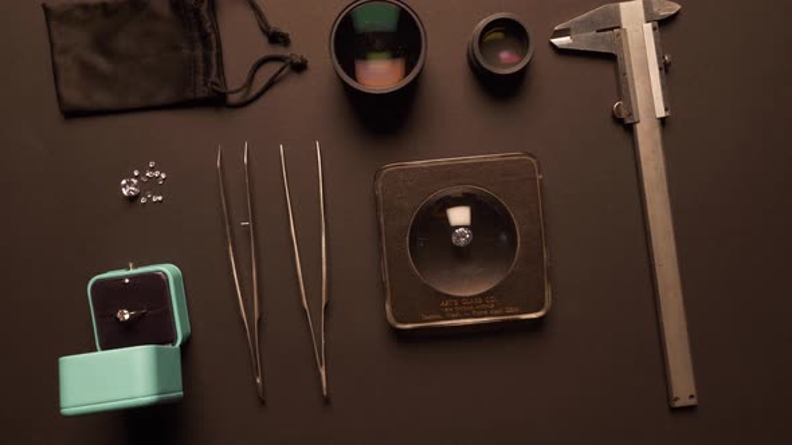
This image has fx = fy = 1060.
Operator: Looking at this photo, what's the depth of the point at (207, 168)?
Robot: 64.6 centimeters
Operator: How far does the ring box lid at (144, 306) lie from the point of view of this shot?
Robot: 61.5 centimeters
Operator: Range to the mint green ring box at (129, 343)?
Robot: 61.1 centimeters
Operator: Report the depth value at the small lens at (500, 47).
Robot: 63.6 centimeters
